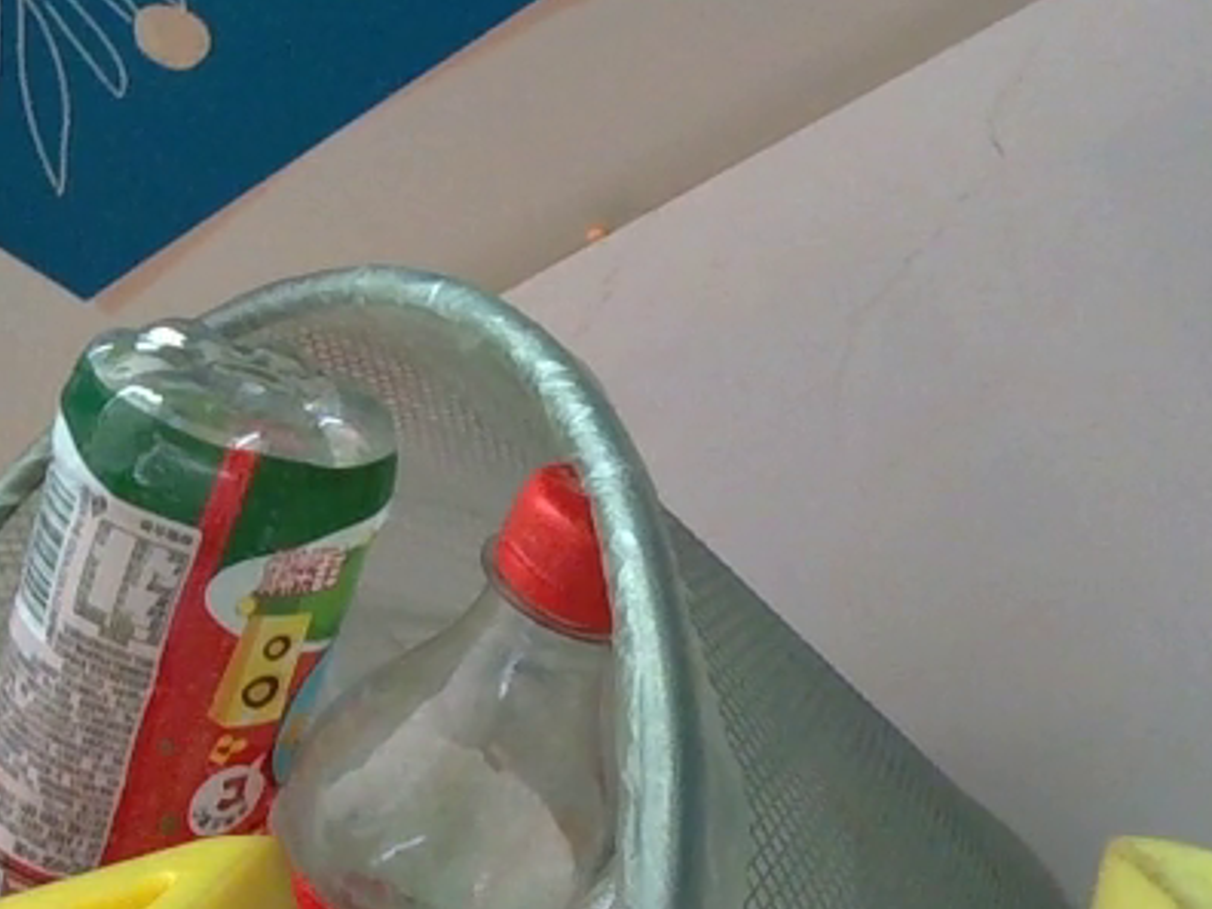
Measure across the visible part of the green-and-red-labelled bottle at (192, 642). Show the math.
Physical size: about 5.4 cm
Edges: (17, 597), (307, 673)
Size in pixels = sqrt((307 - 17)^2 + (673 - 597)^2) = 300 px
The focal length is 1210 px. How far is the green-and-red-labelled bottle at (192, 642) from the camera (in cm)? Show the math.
Depth = focal length * physical size / size in pixels = 1210 * 5.4 / 300 = 21.8 cm
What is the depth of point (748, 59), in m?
0.61
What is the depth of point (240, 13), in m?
0.58
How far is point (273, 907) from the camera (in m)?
0.09
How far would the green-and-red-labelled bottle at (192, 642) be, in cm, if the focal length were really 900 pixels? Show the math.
Depth = focal length * physical size / size in pixels = 900 * 5.4 / 300 = 16.2 cm
